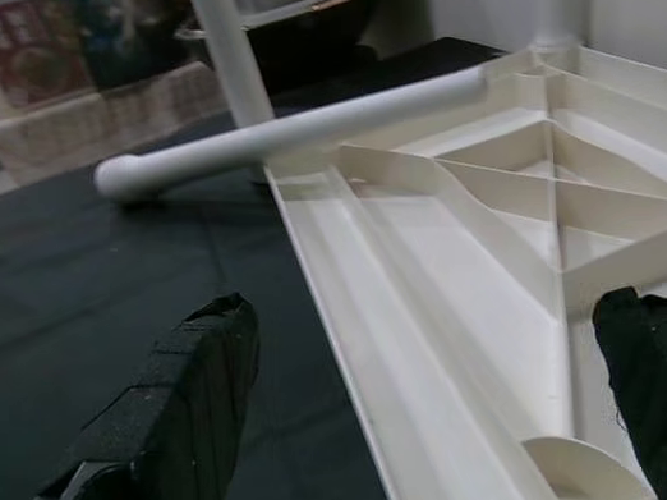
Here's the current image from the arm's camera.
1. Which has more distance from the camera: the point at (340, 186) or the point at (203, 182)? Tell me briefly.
That's the point at (203, 182).
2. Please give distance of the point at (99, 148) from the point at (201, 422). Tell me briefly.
That's roughly 110.9 centimetres.
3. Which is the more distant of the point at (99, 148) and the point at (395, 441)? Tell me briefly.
That would be the point at (99, 148).
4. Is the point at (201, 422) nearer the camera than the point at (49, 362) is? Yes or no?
Yes.
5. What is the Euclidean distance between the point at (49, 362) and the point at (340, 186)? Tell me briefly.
Best guess: 24.2 centimetres.
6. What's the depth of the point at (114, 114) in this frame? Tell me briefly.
Looks like 104.6 centimetres.
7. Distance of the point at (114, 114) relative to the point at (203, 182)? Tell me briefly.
It's about 61.9 centimetres.
